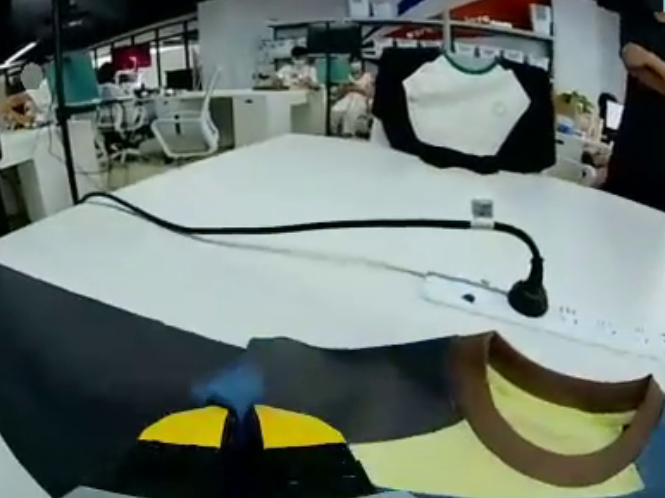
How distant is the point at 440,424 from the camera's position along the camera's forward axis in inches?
6.45

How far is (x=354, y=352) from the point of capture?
0.673 feet

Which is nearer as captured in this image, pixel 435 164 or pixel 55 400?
pixel 55 400

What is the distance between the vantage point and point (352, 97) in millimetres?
3815

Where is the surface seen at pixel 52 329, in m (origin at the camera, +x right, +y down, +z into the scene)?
(-0.186, 0.058, 0.189)

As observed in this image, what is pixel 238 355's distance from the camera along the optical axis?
7.81 inches

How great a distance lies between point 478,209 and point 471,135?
62.5 centimetres

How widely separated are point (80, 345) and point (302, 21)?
574.9 centimetres

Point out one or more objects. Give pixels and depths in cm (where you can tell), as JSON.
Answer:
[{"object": "white power strip", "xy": [557, 317]}, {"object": "brown collar", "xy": [557, 424]}, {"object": "black-and-white shirt", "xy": [462, 105], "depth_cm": 79.8}, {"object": "black cable", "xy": [298, 230]}]

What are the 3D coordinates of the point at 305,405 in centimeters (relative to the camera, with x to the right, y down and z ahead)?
(-1.0, 7.5, 16.4)

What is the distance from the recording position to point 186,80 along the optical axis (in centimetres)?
576.3

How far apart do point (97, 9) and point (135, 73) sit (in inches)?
127.54

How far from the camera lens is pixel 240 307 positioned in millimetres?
245

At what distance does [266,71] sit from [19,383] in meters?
5.957

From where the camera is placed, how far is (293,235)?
35.7cm

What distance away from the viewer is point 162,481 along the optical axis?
58 millimetres

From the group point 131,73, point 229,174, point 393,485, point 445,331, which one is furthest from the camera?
point 131,73

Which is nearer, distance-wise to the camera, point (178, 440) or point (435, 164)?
point (178, 440)
